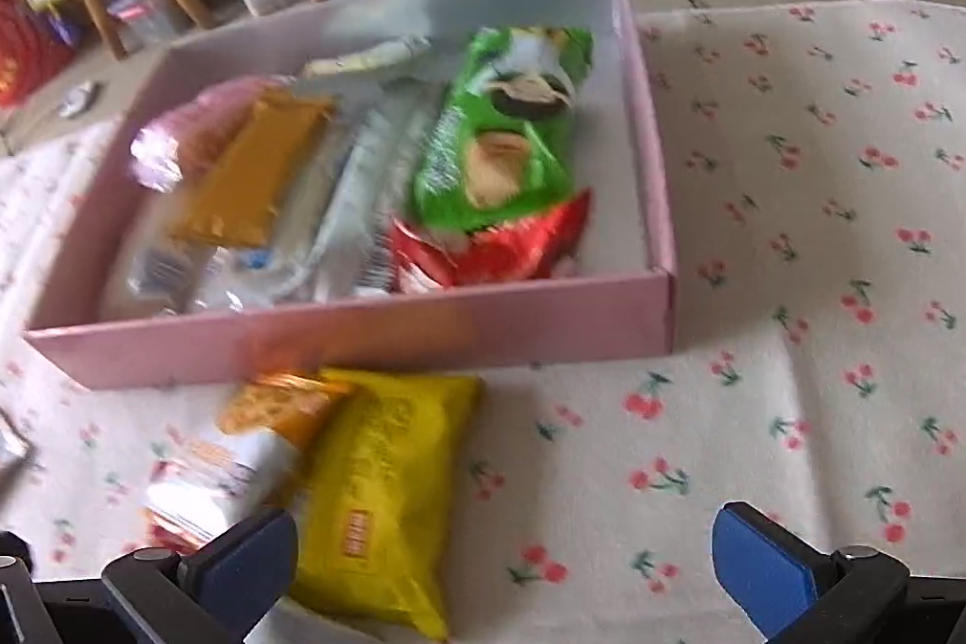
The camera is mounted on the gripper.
Input: Which side of the image has the cherry-print cloth at (953, 340) in it, left or right?
Output: right
Input: Which vertical edge of the frame is the closest one to the cherry-print cloth at (953, 340), right or left?
Output: right
